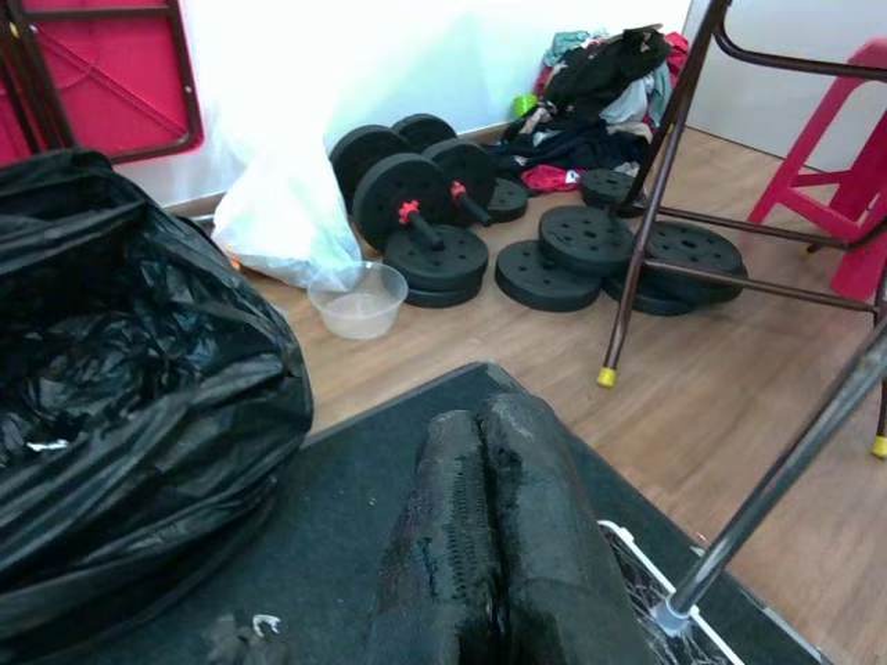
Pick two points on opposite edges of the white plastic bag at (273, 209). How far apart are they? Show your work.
Actual size ~ 24.0 cm
Edge pixels: (256, 158), (301, 286)
Size in the image = sqrt((301 - 256)**2 + (286 - 158)**2) = 136 px
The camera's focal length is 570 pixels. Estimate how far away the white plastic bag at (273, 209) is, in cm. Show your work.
Depth = focal length * actual size / size in the image = 570 * 24.0 / 136 = 100.6 cm
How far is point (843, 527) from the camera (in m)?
0.755
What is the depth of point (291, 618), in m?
0.591
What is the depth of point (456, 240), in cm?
110.7
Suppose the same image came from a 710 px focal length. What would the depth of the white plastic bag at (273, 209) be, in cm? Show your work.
Depth = focal length * actual size / size in the image = 710 * 24.0 / 136 = 125.3 cm
